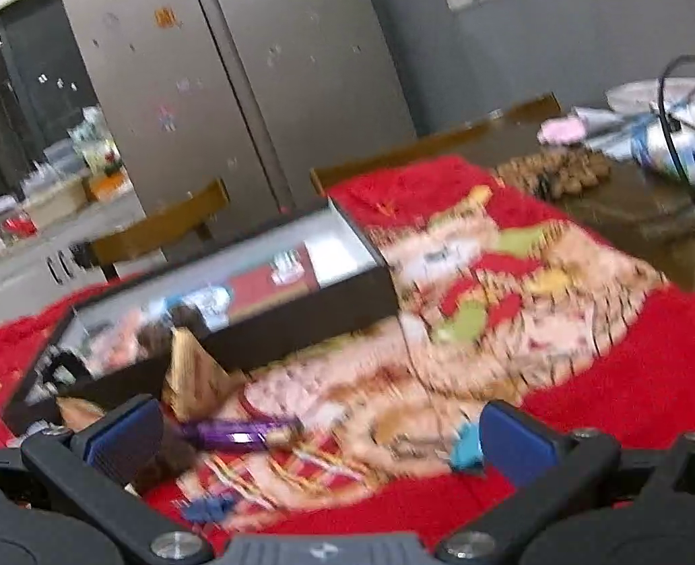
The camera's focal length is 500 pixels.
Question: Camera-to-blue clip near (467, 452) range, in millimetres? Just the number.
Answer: 212

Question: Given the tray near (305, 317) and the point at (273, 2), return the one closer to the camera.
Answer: tray near (305, 317)

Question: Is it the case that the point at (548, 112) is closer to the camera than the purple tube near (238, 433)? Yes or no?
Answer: no

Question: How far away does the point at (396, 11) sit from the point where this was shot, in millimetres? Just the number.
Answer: 1527

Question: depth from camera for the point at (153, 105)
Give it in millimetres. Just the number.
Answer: 1399

